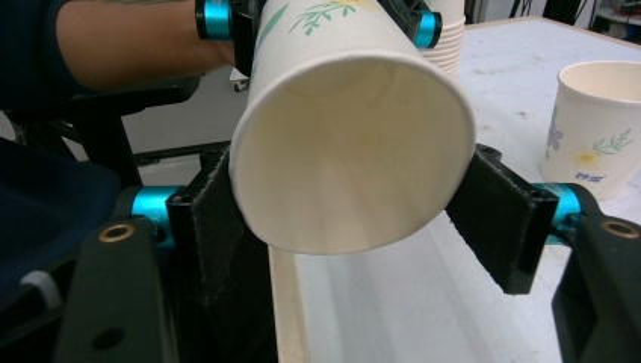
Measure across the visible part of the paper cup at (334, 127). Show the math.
Actual size ≈ 5.7 cm
Edge pixels: (238, 127), (473, 127)
Apparent size = 473 - 238 = 235 px
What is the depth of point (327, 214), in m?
0.111
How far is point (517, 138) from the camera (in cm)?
30.9
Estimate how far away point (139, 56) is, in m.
0.299
